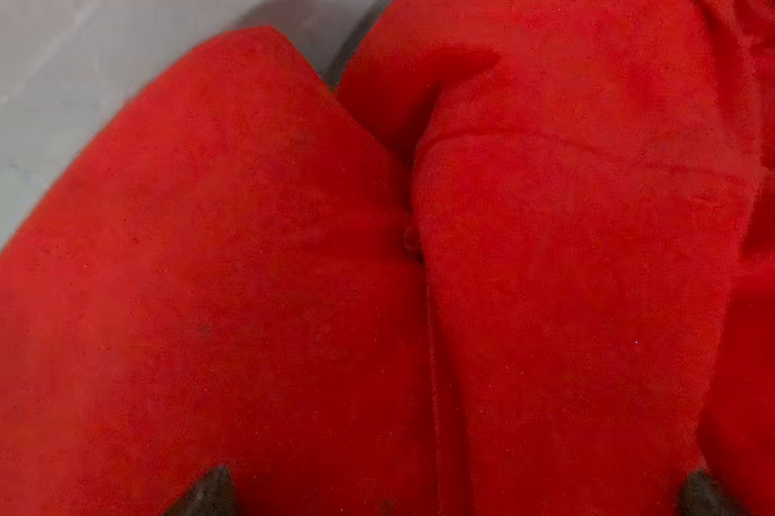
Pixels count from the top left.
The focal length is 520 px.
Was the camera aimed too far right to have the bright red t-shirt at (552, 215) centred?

no

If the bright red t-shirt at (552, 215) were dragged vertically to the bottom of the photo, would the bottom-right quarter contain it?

yes

